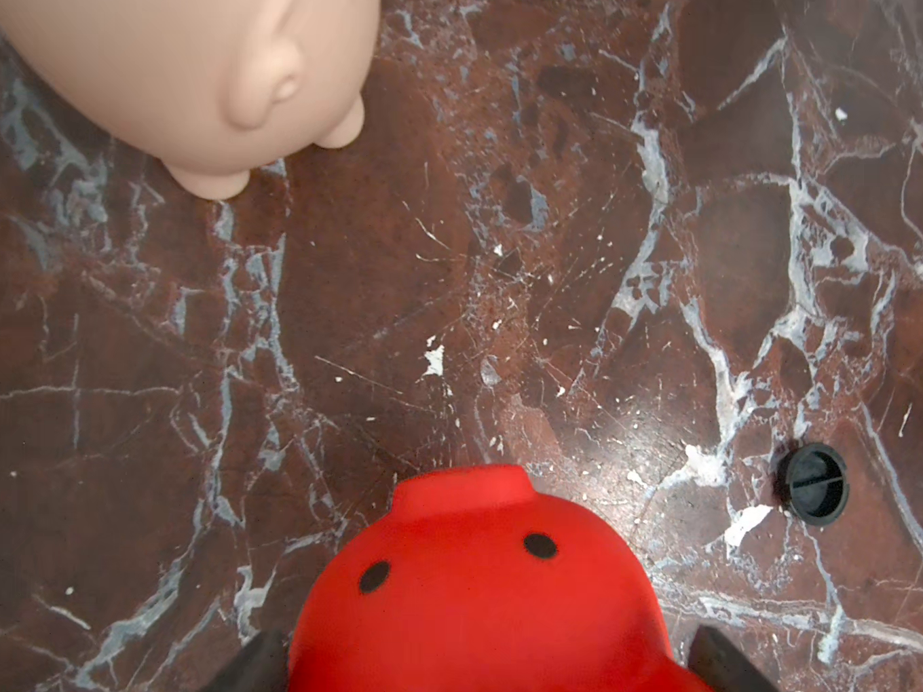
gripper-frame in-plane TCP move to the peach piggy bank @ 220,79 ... 63 mm left, 102 mm up.
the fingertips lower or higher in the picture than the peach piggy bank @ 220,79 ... Lower.
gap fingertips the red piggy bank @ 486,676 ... 17 mm.
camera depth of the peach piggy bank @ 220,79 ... 108 mm.
